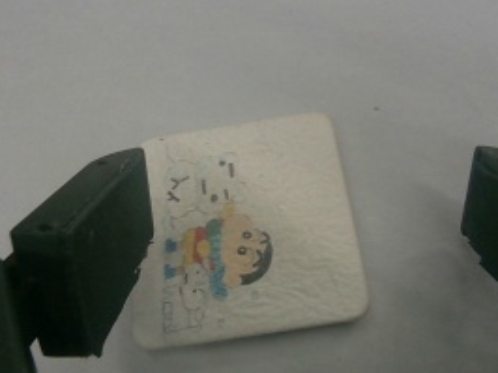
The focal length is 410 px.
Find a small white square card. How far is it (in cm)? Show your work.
Position in the image: (253, 272)
Edges: (220, 129), (254, 335)
Apparent size = √((254 - 220)² + (335 - 129)²) = 209 px
True size ≈ 5.5 cm
Depth = focal length × true size / apparent size = 410 × 5.5 / 209 = 10.8 cm
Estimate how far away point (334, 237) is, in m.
0.10
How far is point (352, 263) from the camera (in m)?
0.10
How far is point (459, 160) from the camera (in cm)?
11.2
